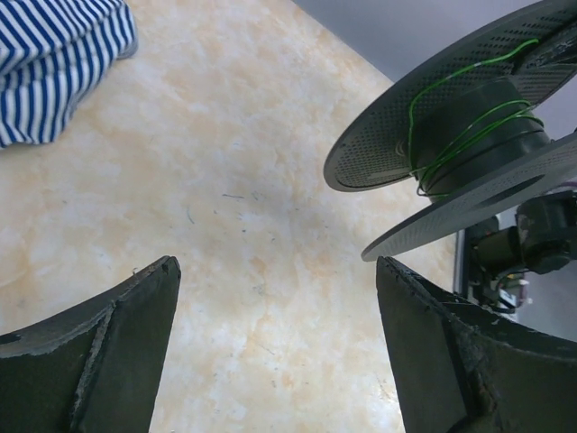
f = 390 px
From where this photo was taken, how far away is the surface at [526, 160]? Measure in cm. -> 17.0 centimetres.
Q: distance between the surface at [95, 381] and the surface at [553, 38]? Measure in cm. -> 25.8 centimetres.
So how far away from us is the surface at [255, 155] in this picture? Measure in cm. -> 44.9 centimetres.
